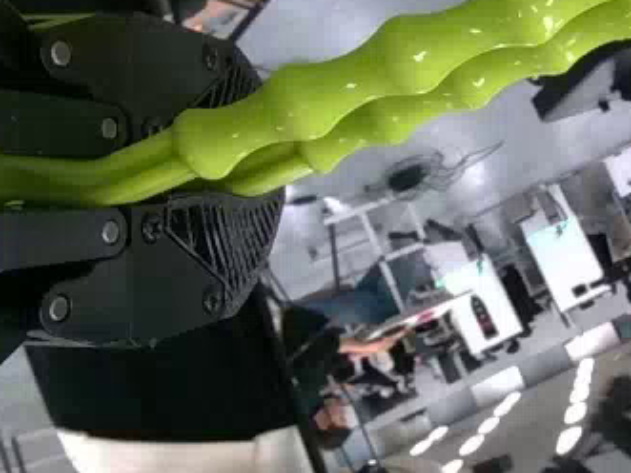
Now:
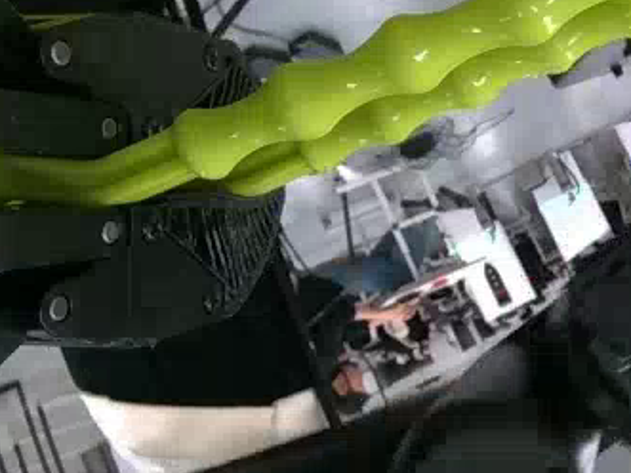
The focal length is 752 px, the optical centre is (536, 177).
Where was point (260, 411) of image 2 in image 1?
[241, 445]
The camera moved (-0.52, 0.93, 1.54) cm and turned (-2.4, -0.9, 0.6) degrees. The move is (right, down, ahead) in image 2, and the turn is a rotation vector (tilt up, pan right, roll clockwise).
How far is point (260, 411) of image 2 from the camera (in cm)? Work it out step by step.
Match in image 1: (241, 445)
Lens distortion: small
Corrected for the turn = (241, 445) rotated by (2.4, 0.9, -0.6) degrees = (261, 411)
Disparity in x = 261 - 260 = 1 px, too small to triangulate
Depth ≈ 128.3 cm
